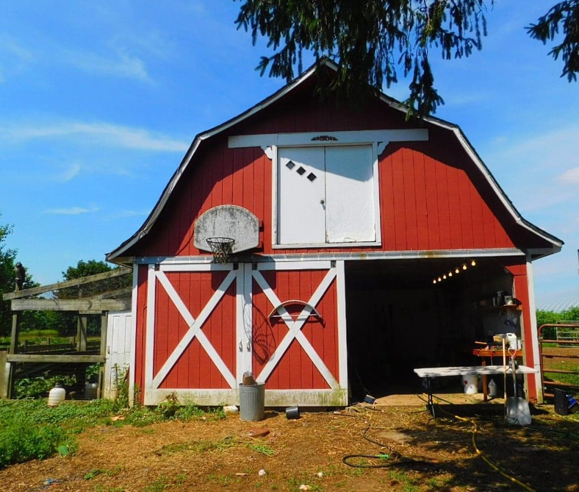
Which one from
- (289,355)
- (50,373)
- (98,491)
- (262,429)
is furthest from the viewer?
(50,373)

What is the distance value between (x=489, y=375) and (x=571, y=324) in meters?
1.76

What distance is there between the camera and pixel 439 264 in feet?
32.5

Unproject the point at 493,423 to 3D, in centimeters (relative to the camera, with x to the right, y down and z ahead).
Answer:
(296, 258, 693)

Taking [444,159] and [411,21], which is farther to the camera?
[444,159]

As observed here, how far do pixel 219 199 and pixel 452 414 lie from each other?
532cm

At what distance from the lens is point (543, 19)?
5277 millimetres

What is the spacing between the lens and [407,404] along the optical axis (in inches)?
328

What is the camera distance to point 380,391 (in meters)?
9.86

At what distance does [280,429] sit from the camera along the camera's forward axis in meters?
7.09

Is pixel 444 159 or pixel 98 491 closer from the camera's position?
pixel 98 491

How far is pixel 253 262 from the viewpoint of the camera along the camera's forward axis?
28.0 ft

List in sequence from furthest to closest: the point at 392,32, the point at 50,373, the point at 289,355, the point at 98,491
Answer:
the point at 50,373 > the point at 289,355 > the point at 392,32 > the point at 98,491

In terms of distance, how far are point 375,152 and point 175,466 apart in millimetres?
6031

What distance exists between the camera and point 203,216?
8594 mm

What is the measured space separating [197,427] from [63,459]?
6.65ft

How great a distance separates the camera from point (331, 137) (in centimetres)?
877

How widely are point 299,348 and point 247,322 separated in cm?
101

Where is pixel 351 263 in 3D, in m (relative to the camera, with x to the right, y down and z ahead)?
(1.27, 0.36, 9.80)

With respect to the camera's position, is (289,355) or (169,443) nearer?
(169,443)

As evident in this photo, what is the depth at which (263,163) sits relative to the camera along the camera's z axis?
8.80 metres

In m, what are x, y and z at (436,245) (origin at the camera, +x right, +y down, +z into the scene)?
(2.59, -0.01, 8.45)

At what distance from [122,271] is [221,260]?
305cm
